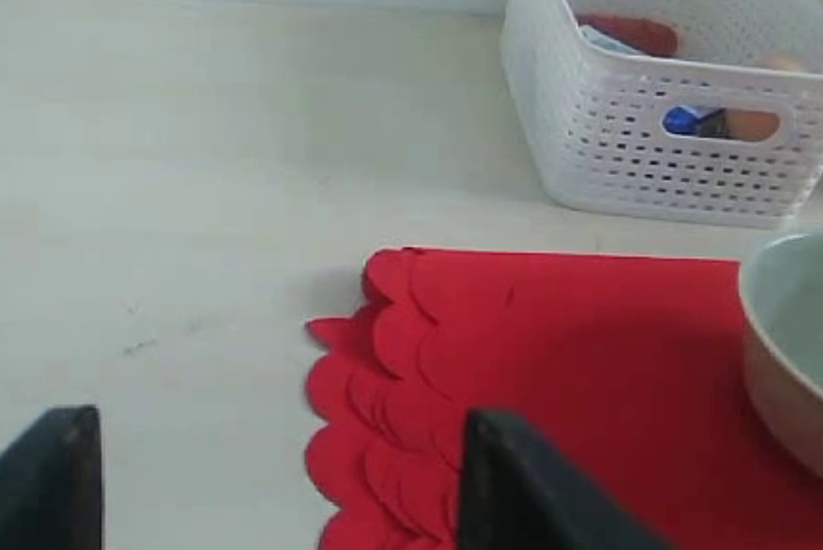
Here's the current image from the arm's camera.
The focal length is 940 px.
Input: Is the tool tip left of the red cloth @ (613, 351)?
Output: yes
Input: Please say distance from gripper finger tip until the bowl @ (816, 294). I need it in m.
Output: 0.341 metres
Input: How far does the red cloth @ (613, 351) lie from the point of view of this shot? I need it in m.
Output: 0.390 metres
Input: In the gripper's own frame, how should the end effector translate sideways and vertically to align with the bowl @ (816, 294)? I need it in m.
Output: right: 0.215 metres / down: 0.089 metres
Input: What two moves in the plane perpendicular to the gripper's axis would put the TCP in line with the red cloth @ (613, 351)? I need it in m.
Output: right: 0.136 metres / down: 0.114 metres
